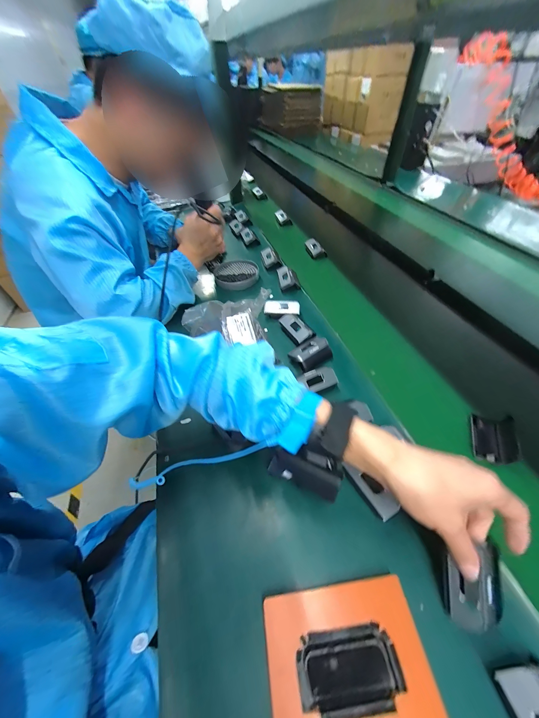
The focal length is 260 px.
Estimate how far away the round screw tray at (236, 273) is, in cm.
68.0
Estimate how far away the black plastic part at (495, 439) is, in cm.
36.9
